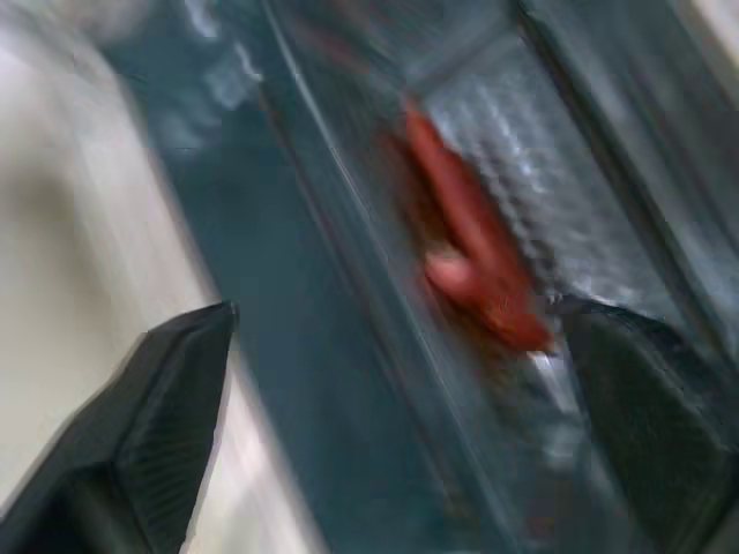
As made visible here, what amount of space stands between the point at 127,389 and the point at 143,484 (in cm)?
1.3

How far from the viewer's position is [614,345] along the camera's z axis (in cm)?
7.7

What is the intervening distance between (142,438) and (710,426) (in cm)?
7.4

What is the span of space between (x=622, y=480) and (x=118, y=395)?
82 mm

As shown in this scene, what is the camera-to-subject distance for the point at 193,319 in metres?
0.081

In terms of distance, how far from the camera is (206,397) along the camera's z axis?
76 mm

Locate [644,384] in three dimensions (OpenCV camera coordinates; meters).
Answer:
(0.043, 0.017, 0.069)

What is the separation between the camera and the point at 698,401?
61 millimetres

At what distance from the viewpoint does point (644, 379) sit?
2.72 inches

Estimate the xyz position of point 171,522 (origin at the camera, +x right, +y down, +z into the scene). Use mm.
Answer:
(-28, 36, 66)

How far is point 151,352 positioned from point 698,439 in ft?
0.261

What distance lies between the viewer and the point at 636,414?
0.072 metres

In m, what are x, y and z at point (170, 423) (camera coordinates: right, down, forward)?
(-0.028, 0.021, 0.066)

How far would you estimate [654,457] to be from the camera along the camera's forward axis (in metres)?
0.069

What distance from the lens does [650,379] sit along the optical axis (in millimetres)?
68

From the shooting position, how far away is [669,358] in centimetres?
6.7
